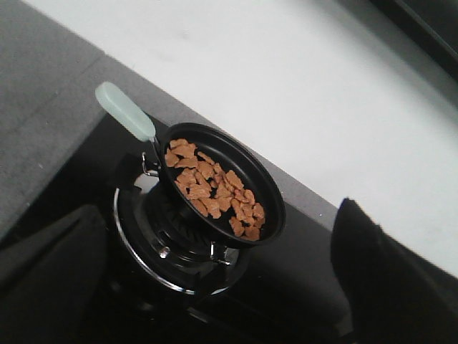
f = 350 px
Estimate the physical length of the pale handle @ 111,98 from the picture.
=> approx. 0.064 metres
Which is nearer to us in this shot, the black frying pan @ 215,143 or the meat @ 172,159?
=> the meat
Tell me how far into the scene the pale handle @ 111,98 sits, measured from the camera.
=> approx. 0.294 metres
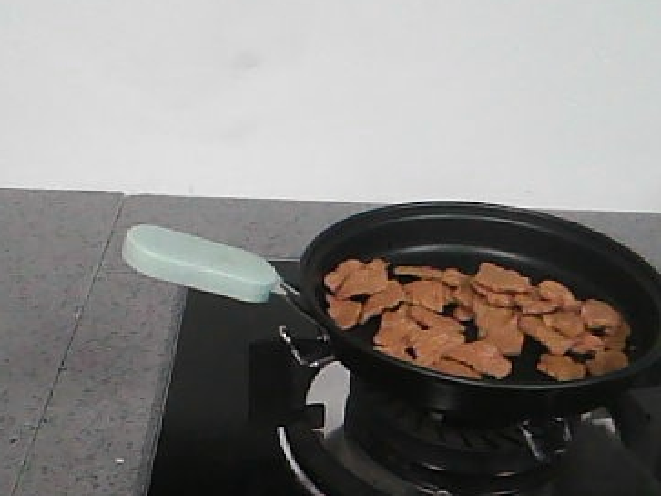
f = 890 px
Which is nearer to us in this shot, the black frying pan @ 425,234 or the pale handle @ 166,254?
=> the pale handle
